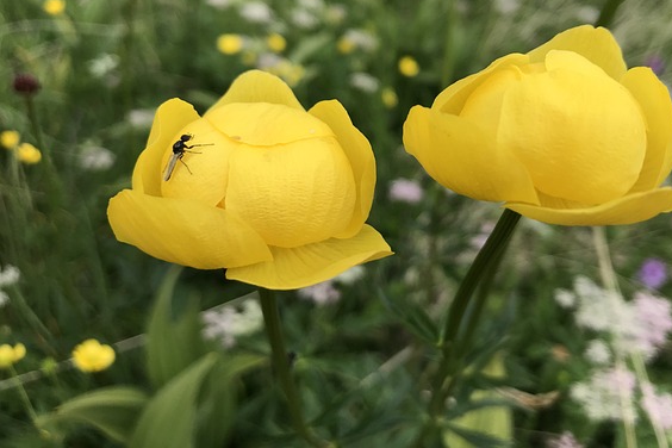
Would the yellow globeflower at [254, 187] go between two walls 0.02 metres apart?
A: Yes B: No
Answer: B
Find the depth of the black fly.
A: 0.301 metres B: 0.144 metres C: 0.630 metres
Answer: B
